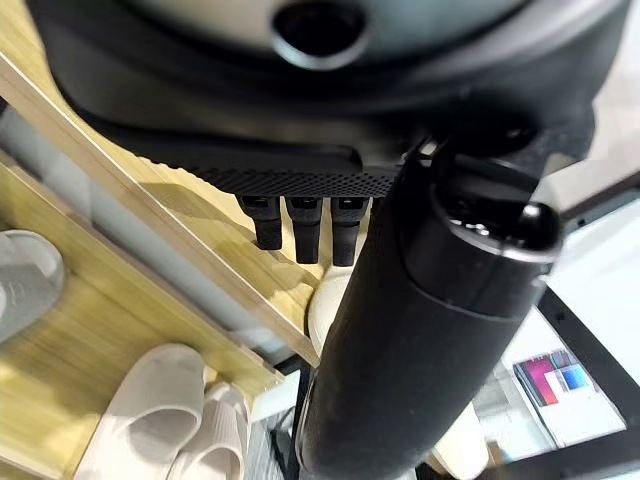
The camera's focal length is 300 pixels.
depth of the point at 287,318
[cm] Depth: 18.3 centimetres.
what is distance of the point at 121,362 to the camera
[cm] Maybe 41.1 centimetres.
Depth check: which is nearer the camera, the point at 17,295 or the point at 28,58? The point at 28,58.
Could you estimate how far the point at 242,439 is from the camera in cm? Maybe 43.1 centimetres.
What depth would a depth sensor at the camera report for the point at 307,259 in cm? 17.0 centimetres, roughly.
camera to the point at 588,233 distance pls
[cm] The point at 588,233 sits about 46.7 centimetres away.
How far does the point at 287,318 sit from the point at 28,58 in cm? About 17.0 centimetres apart.
